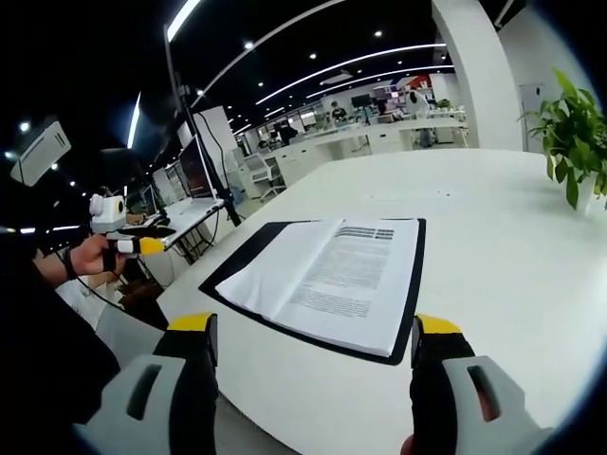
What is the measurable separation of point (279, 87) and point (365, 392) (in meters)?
6.000

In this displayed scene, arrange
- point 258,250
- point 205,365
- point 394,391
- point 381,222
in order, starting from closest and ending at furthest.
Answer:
1. point 205,365
2. point 394,391
3. point 381,222
4. point 258,250

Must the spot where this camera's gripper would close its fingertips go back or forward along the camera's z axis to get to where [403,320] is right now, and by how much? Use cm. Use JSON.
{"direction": "forward", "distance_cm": 9.6}

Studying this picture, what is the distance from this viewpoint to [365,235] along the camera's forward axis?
406 millimetres

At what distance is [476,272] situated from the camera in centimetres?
22.9

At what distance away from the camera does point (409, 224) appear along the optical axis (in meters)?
0.391

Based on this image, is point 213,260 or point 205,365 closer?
point 205,365

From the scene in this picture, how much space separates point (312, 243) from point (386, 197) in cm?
26.3

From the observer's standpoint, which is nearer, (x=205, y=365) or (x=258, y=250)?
(x=205, y=365)

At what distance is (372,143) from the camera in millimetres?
2203

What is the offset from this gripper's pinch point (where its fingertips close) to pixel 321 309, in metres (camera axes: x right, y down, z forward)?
(0.011, 0.053, 0.155)

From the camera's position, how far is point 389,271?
0.987ft

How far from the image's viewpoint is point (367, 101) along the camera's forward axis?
4.606 metres

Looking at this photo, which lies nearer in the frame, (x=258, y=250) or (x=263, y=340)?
(x=263, y=340)

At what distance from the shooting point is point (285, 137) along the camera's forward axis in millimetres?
4595

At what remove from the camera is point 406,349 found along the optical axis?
0.190 m

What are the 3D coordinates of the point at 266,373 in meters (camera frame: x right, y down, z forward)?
(-0.061, 0.193, 0.218)

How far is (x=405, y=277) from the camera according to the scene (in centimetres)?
27.9

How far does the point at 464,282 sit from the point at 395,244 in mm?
153

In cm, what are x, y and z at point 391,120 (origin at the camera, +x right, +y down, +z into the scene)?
(163.0, -225.8, 340.0)

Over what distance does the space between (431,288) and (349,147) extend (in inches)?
151.46

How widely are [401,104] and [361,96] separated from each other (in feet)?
4.785

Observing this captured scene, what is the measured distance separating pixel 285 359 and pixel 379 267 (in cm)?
20.5

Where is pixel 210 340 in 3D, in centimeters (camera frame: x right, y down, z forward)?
(-6.8, 7.4, 10.8)

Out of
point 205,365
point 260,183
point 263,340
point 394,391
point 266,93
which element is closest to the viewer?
point 205,365

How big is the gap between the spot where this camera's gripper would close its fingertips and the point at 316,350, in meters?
0.145

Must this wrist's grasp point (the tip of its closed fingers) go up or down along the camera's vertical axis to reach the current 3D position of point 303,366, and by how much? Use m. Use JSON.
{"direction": "down", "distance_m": 0.112}
